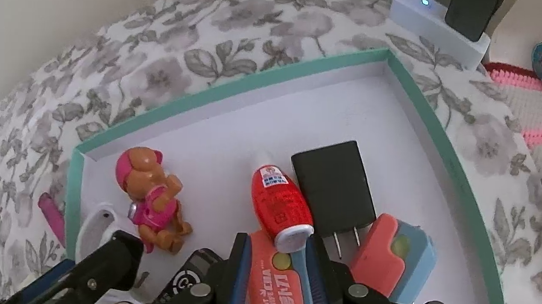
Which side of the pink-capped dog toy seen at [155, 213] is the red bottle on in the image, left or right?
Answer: right
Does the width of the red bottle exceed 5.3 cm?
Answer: No.
